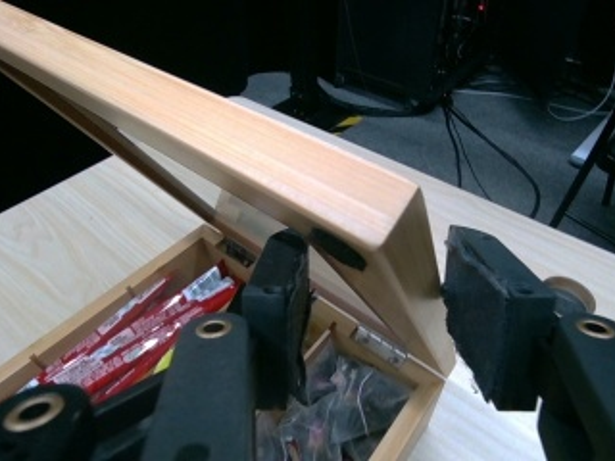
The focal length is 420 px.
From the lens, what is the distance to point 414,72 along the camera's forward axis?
165.0cm

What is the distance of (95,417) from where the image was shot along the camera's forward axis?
0.06 meters

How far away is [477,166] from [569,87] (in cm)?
80.1

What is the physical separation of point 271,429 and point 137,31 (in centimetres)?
129.1

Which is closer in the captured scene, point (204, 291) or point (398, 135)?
point (204, 291)

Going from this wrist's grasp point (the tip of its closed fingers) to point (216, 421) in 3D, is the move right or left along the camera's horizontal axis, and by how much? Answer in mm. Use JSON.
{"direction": "left", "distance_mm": 29}

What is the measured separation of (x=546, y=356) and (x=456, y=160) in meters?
1.58

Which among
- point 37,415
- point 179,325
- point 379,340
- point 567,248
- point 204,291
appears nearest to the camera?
point 37,415

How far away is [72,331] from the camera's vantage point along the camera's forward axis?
295mm

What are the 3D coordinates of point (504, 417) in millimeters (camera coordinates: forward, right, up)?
(302, 148, -141)

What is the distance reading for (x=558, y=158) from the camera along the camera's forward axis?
4.960ft

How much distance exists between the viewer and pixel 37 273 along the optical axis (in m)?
0.43

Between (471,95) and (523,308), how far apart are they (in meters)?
2.04

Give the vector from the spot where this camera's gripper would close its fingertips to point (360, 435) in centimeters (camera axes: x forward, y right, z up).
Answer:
(14.1, 1.5, -11.8)

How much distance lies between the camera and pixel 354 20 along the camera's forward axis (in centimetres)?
162.8

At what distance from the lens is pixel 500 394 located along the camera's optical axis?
0.07 metres

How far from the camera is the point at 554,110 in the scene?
1.74 metres

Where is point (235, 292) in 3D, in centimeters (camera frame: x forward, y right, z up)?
(32.0, -5.3, -4.7)

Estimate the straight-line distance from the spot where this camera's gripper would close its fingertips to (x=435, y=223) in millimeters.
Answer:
362

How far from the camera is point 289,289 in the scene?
0.247 feet

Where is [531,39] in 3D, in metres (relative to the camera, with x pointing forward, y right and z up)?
(1.606, 0.904, 0.773)

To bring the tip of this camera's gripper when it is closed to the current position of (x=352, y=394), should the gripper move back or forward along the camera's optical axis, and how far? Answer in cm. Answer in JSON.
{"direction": "forward", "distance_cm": 15.0}

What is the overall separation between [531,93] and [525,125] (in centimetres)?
13.1

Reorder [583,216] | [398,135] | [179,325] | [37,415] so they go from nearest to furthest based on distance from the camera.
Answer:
[37,415]
[179,325]
[583,216]
[398,135]

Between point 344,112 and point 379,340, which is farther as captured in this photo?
point 344,112

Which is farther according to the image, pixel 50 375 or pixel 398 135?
pixel 398 135

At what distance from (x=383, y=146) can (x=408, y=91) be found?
0.30 meters
